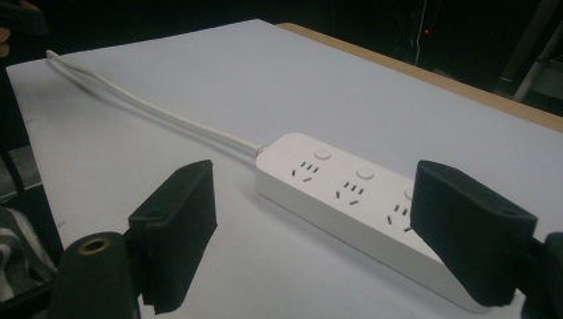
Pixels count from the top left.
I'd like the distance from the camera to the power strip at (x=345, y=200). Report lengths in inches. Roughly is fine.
9 inches.
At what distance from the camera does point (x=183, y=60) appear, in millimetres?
506 millimetres.
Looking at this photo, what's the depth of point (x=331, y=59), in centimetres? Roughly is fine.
54 centimetres.
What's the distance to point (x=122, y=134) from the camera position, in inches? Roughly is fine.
13 inches.
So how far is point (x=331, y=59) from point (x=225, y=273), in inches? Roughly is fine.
18 inches.
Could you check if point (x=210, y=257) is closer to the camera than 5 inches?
No.
